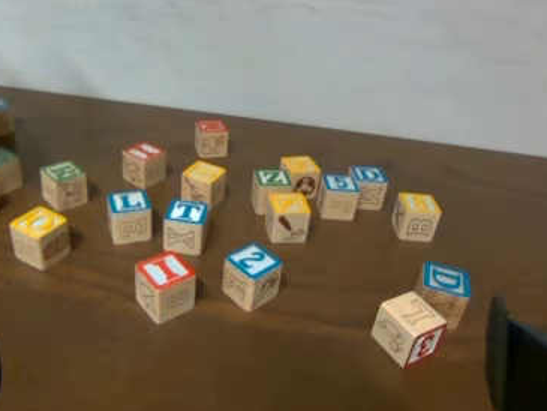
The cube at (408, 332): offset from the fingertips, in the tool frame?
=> right: 10.2 centimetres; down: 12.7 centimetres; forward: 16.0 centimetres
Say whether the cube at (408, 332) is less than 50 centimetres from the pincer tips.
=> yep
